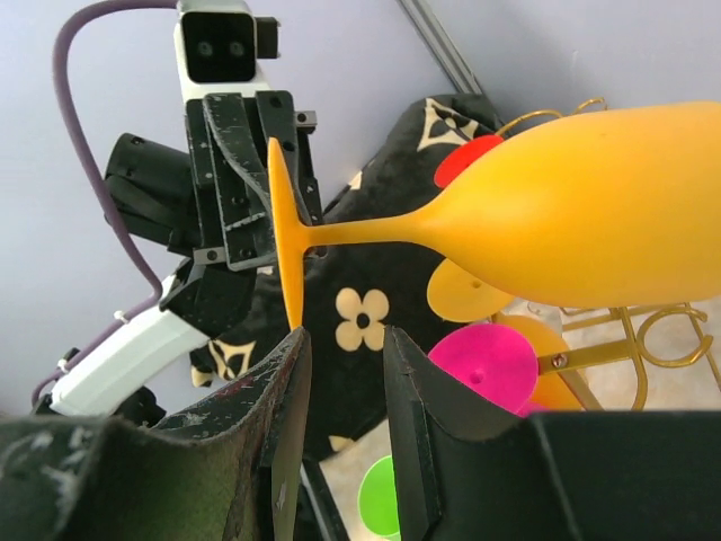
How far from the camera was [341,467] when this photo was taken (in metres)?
0.752

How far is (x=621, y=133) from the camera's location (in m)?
0.151

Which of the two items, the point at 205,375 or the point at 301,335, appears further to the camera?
the point at 205,375

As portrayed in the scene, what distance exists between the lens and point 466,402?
83mm

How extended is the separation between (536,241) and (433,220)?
0.038 metres

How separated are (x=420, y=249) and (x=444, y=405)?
0.598 meters

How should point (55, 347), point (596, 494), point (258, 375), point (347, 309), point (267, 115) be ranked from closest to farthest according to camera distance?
point (596, 494) < point (258, 375) < point (267, 115) < point (347, 309) < point (55, 347)

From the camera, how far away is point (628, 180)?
144mm

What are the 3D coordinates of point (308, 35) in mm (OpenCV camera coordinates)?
(-85, -390, 717)

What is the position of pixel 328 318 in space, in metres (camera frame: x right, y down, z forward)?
(-0.050, 0.069, 0.694)

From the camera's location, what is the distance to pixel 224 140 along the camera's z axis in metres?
0.234

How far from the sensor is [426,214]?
16.9cm

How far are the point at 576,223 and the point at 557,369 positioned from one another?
13.1 centimetres

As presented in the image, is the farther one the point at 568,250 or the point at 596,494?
the point at 568,250

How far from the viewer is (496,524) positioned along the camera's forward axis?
4.8cm

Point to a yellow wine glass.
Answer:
(586,214)

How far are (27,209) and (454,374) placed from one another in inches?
27.74

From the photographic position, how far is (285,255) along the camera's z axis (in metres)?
0.143
